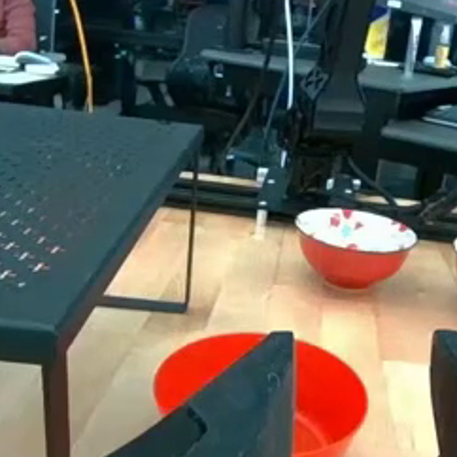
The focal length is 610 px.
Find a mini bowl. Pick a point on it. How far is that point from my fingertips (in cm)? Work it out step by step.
Where the fingertips would meet: at (354, 359), depth ~ 11.0 cm
Mini bowl: at (354, 255), depth ~ 55.5 cm
Forward = object depth - fingertip depth = 55.5 - 11.0 = 44.5 cm
Right of the fingertips ~ 4.0 cm
Down from the fingertips ~ -1.6 cm
Straight-line distance = sqrt(forward**2 + right**2 + down**2) = sqrt(44.5**2 + 4.0**2 + (-1.6)**2) = 44.7 cm
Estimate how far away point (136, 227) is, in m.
0.251
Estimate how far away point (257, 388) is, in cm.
8.1
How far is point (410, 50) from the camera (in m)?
1.280
